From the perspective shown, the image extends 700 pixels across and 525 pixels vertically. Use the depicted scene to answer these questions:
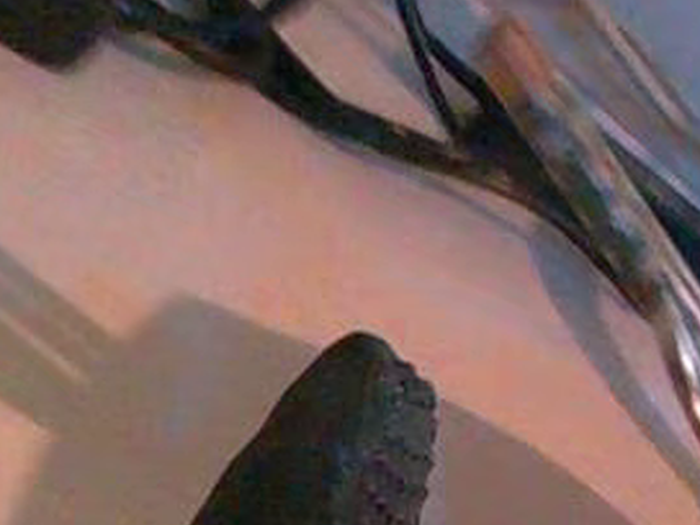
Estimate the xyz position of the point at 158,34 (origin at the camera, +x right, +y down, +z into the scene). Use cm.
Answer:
(-5.4, -6.5, 31.4)

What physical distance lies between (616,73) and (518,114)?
35.3 cm

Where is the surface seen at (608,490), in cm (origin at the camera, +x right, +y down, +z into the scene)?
(7.0, 6.3, 27.2)

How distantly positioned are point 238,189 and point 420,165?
0.370 ft

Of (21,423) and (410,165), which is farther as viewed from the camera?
(410,165)

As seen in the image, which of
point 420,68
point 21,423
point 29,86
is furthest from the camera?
point 420,68

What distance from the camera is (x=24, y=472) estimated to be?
0.552 feet

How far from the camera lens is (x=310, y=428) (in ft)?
0.267

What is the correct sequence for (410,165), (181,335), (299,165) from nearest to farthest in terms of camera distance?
1. (181,335)
2. (299,165)
3. (410,165)

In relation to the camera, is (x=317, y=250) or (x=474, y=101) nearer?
(x=317, y=250)

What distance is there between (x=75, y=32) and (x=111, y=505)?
140mm

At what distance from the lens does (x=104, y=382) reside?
195 millimetres

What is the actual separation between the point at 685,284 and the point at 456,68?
0.325 metres

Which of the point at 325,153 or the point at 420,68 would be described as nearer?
the point at 325,153

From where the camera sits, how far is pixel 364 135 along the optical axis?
35.8 cm

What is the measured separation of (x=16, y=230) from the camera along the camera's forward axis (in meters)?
0.216

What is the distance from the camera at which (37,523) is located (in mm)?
162

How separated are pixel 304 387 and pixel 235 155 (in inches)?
8.41

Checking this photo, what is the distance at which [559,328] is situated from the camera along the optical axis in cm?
35.5

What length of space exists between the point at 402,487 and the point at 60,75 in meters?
0.208

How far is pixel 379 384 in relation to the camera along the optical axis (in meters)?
0.091

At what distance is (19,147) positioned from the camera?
9.41 inches

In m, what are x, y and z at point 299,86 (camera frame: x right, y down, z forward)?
(-0.016, -0.057, 0.348)
